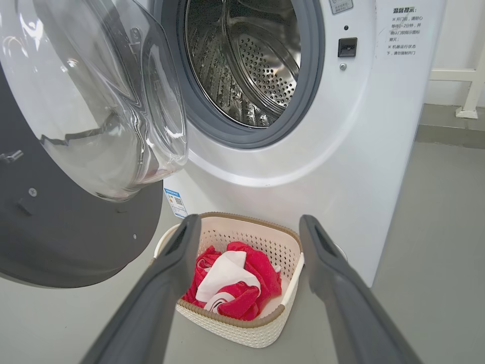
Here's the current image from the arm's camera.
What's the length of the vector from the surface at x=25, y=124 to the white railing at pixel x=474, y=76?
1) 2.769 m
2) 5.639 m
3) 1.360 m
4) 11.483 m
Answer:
3
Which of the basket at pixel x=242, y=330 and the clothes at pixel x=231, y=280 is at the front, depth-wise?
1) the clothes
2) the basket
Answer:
2
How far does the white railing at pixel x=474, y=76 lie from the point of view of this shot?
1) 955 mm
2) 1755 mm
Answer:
1
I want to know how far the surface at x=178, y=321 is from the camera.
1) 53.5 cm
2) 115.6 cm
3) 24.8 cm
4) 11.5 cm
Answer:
1
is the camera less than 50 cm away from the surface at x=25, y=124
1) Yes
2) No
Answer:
1
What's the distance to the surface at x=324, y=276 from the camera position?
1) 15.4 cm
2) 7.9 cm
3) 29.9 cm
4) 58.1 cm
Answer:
2
